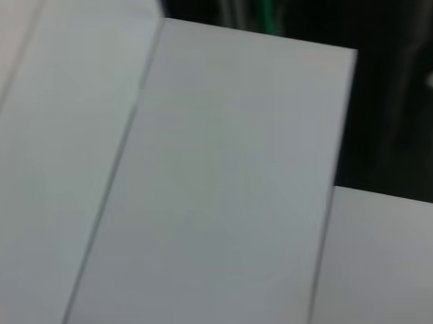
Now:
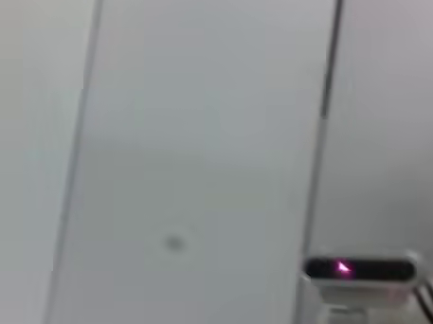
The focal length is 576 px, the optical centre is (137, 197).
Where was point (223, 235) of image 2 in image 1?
out of view
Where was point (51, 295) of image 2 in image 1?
out of view
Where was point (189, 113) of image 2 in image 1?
[168, 309]
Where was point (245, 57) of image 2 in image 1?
[227, 266]
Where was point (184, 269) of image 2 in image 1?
out of view
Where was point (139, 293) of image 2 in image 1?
out of view
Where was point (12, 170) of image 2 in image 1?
out of view
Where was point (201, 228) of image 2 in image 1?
out of view
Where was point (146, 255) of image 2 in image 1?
out of view
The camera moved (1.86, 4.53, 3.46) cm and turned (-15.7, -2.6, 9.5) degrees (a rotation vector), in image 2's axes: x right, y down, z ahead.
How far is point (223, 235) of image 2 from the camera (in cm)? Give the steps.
Same point in image 1: out of view, so can't triangulate
Estimated depth ≈ 93.6 cm
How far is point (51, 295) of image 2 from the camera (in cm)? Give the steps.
Same point in image 1: out of view, so can't triangulate
Estimated depth ≈ 95.1 cm
